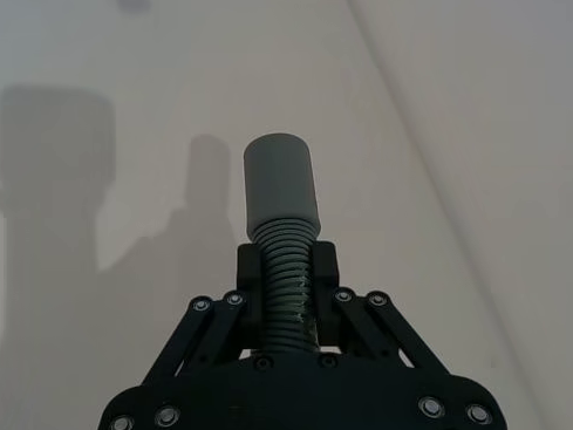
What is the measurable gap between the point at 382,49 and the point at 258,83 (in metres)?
0.154

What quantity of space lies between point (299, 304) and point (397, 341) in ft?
0.114

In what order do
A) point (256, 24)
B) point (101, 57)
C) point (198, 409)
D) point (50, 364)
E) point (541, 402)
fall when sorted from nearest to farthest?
point (198, 409)
point (50, 364)
point (101, 57)
point (256, 24)
point (541, 402)

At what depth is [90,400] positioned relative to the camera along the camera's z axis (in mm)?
192

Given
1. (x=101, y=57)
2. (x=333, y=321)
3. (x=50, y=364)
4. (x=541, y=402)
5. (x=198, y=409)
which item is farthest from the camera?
(x=541, y=402)

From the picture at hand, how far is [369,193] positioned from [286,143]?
166 mm

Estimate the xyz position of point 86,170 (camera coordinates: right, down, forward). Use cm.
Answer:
(-9.8, -2.2, 22.0)

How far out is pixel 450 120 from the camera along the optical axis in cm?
43.1

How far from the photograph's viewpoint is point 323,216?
306 millimetres

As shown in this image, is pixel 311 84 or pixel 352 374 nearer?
pixel 352 374

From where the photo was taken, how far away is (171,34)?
0.270 metres

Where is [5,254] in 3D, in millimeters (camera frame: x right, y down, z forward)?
(-118, 17, 189)

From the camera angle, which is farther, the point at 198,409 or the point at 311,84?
the point at 311,84

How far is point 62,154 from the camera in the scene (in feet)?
0.706

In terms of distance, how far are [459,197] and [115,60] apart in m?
0.306

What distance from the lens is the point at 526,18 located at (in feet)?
1.194

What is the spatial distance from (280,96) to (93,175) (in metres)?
0.143

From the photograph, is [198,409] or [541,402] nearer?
[198,409]

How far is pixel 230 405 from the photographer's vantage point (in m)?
0.105

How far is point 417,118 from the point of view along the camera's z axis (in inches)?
15.97

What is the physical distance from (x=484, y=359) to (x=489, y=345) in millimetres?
14

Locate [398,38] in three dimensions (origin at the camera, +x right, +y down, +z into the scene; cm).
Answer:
(10.4, -16.5, 42.5)

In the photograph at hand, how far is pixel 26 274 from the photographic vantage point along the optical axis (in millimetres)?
191
